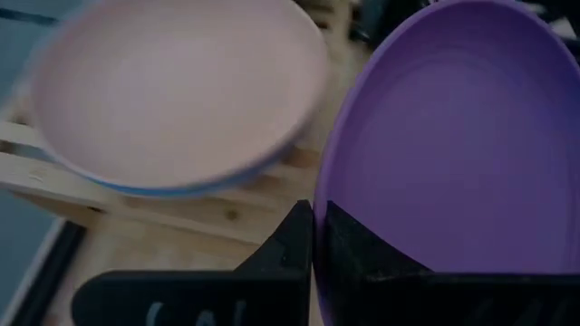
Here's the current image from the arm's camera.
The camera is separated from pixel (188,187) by 16.3 cm.
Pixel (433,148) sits 13.9 cm from the camera.
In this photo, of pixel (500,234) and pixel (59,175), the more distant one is pixel (59,175).
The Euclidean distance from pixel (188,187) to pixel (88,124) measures 9.2 cm.
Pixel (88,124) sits 19.3 cm from the camera.
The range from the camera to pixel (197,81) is 21.7 cm.
